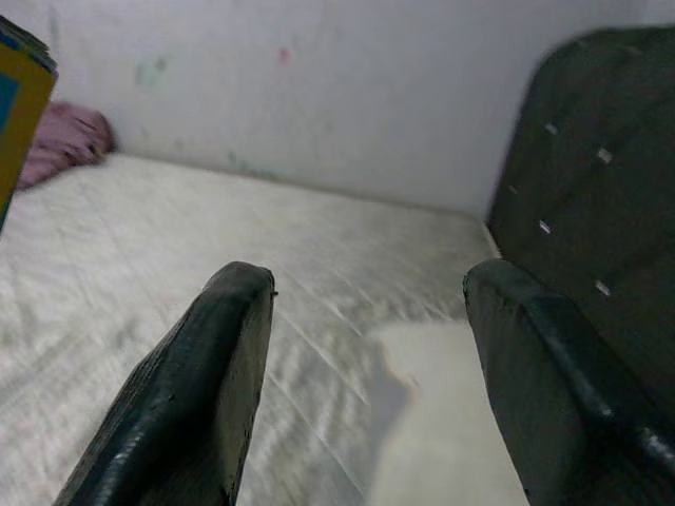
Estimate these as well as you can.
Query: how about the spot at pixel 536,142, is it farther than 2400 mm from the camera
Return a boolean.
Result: False
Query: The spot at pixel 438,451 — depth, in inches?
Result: Approx. 15.4 in
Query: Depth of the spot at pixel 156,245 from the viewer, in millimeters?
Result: Approx. 927 mm
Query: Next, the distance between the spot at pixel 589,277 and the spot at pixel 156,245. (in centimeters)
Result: Approx. 82.9 cm
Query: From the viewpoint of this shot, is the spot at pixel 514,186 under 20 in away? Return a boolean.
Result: False
